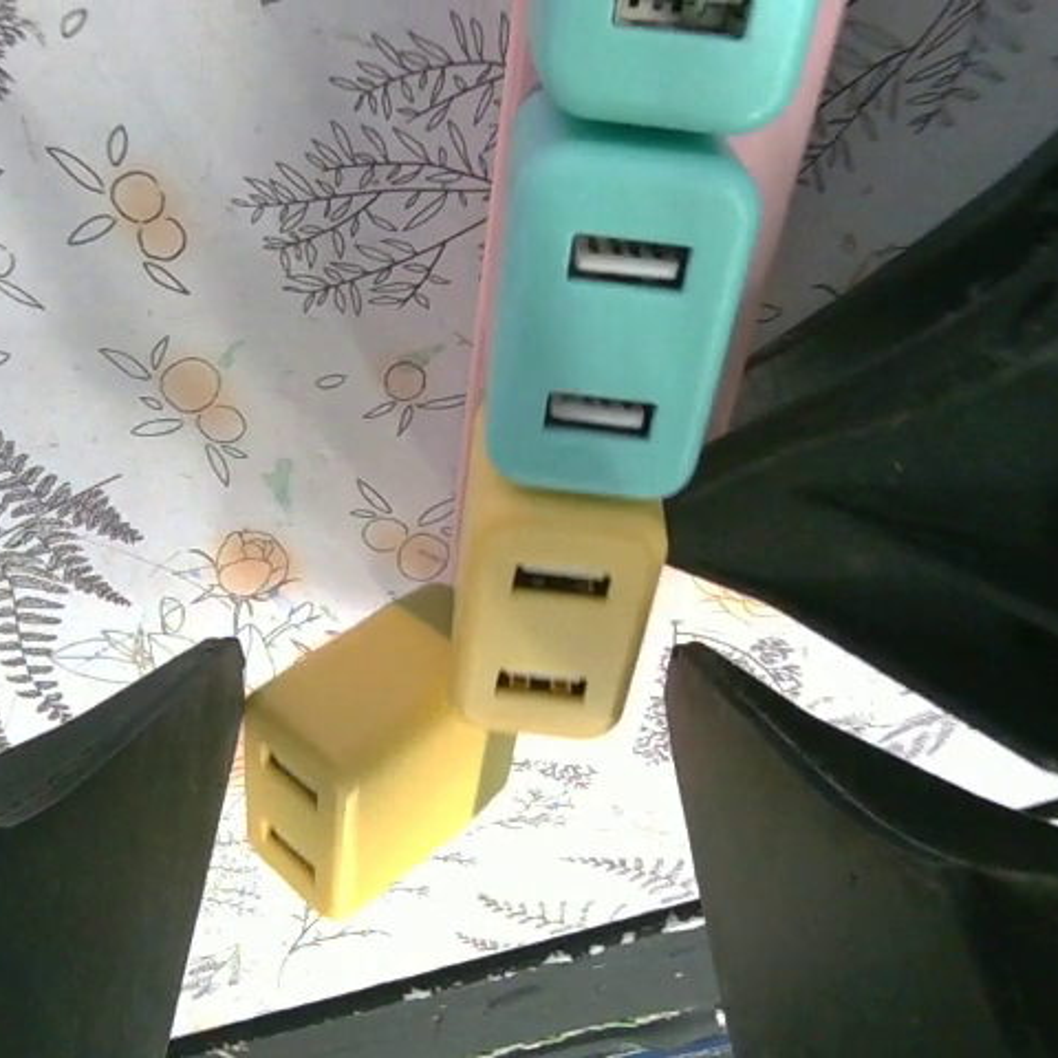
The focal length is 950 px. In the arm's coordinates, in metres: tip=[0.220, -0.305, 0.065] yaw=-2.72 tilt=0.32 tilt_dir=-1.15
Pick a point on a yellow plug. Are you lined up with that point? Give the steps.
Yellow plug: pixel (378, 772)
Where the gripper would land: (456, 658)
Gap right in the picture ≈ -0.011 m
Gap up in the picture ≈ -0.006 m
Picture right, in the arm's axes = (cos(yaw), sin(yaw)) = (cos(-2.72), sin(-2.72)) = (-0.912, -0.409)
Picture up, in the arm's axes = (-sin(yaw), cos(yaw)) = (0.409, -0.912)
Move = gap right · picture right + gap up · picture up = -0.011 · (-0.912, -0.409) + (-0.006) · (0.409, -0.912) = (0.008, 0.010) m
Goal = tip + move = (0.220, -0.305) + (0.008, 0.010) = (0.228, -0.295) m
Length of the move = √(0.008² + 0.010²) = 0.013 m
Lined up (within 0.02 m)? 0.013 < 0.02, so yes
